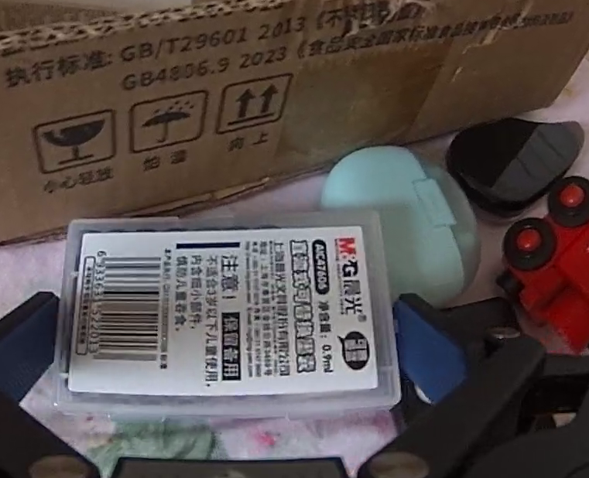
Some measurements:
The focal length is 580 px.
### How far back from the lens is the point at column 186, row 100 in inches? A rough figure will do. Digits only.
5

### is the point at column 357, row 125 more distant from the lens than the point at column 252, row 311
Yes

### What depth does the camera see the point at column 398, row 87 at in inches? A rough figure will do. Digits only.
7

### Which has more distance from the camera: the point at column 347, row 78 or the point at column 72, row 154?
point at column 347, row 78

### Give me the range from the camera to the point at column 181, row 312. (Unit: inches) A rough figure will do. Digits only.
5

